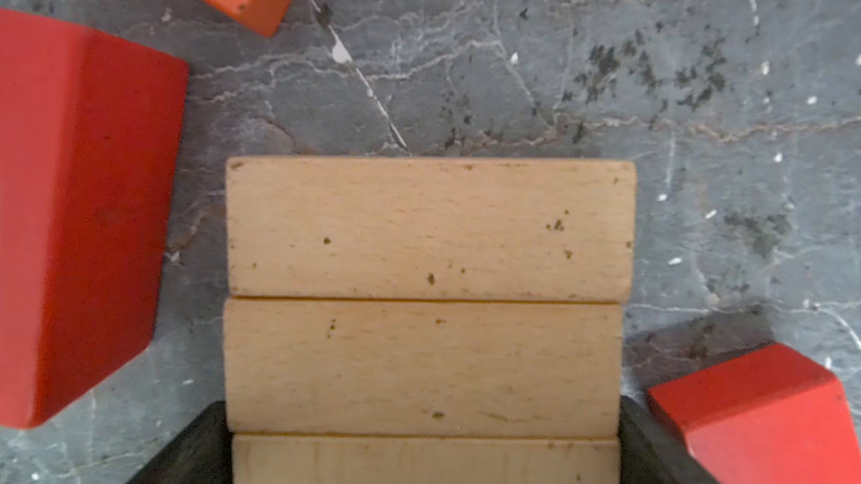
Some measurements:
> Would a small move of the gripper to the camera's left take it farther from the red arch?
No.
> Is it true or false that the red cube at (765, 434) lies on the side of the red arch opposite the right?
False.
> If the items were numbered upward starting from the bottom of the picture, which of the red arch or the red cube at (765, 434) gets the smaller number?
The red cube.
